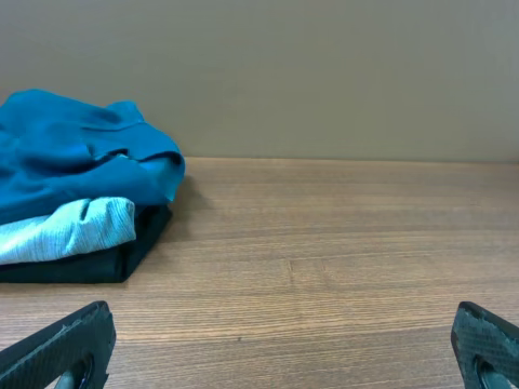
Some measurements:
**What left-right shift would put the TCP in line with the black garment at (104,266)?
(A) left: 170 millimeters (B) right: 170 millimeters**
(A)

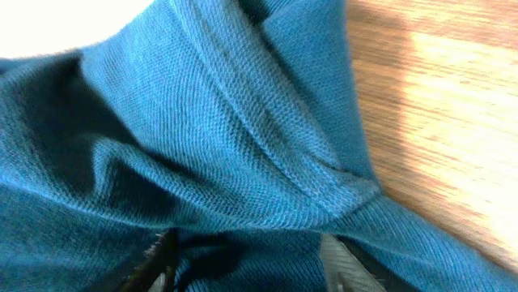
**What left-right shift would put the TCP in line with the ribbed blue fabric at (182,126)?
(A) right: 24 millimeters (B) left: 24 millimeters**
(B)

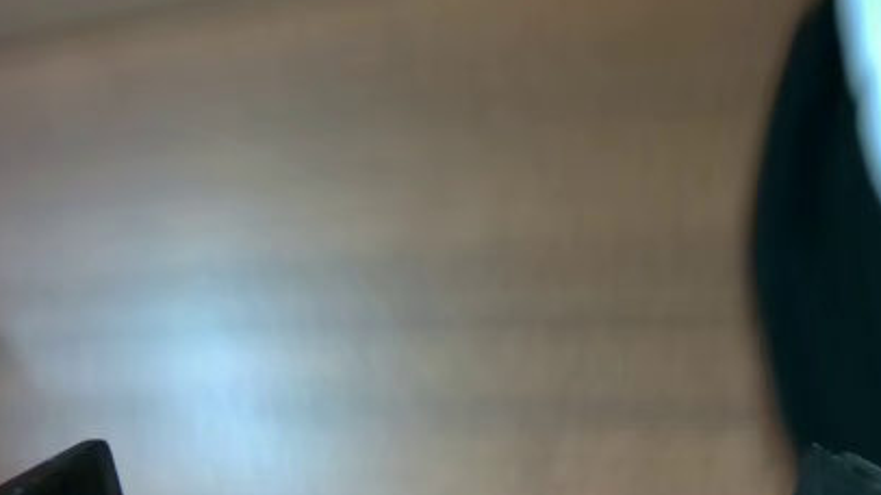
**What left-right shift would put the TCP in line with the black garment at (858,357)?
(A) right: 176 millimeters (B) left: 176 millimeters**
(A)

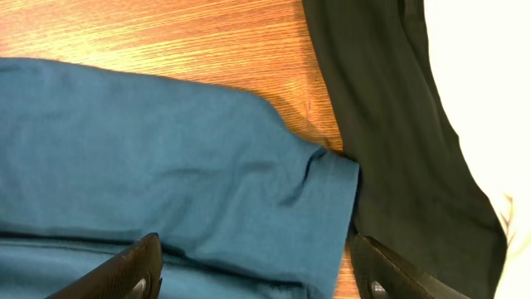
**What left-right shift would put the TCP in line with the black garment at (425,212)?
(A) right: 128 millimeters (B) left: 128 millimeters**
(A)

